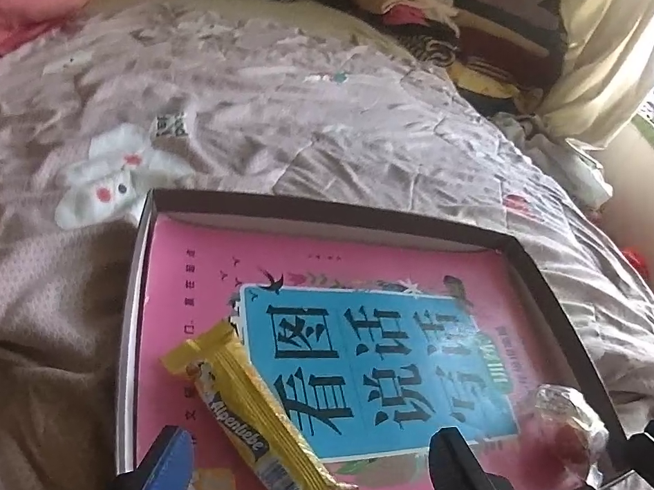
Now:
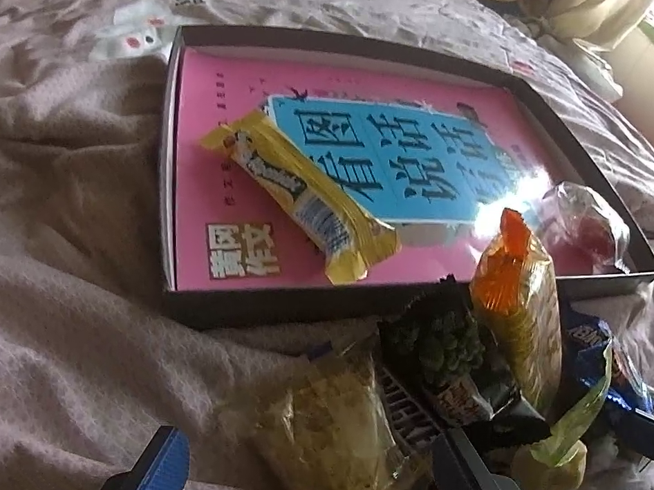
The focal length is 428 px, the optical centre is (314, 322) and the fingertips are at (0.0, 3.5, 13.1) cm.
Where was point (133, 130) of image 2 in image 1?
[91, 352]
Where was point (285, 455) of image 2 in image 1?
out of view
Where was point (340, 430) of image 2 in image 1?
out of view
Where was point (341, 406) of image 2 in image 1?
out of view
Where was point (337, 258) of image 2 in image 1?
out of view
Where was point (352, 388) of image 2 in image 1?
out of view
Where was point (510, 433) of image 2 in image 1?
out of view
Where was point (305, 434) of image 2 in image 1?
out of view
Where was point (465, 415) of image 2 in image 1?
out of view
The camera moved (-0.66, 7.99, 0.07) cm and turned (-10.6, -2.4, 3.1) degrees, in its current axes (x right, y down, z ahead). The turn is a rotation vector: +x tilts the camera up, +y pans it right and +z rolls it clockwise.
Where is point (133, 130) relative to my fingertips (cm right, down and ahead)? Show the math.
Match in image 1: (91, 352)
Lens distortion: too large to triangulate
Estimated depth ≈ 18.1 cm
Right of the camera ≈ -8.9 cm
Down from the camera ≈ -9.4 cm
Offset = (right, down, depth) − fingertips = (-8.9, -9.4, 18.1) − (0.0, 3.5, 13.1) = (-8.9, -12.9, 5.0) cm
Between the fingers? no
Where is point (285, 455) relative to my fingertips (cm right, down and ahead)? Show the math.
Match in image 1: out of view, so can't triangulate
Estimated depth ≈ 12.7 cm
Right of the camera ≈ -0.9 cm
Down from the camera ≈ 4.1 cm
Offset = (right, down, depth) − fingertips = (-0.9, 4.1, 12.7) − (0.0, 3.5, 13.1) = (-0.9, 0.6, -0.4) cm
Between the fingers? yes
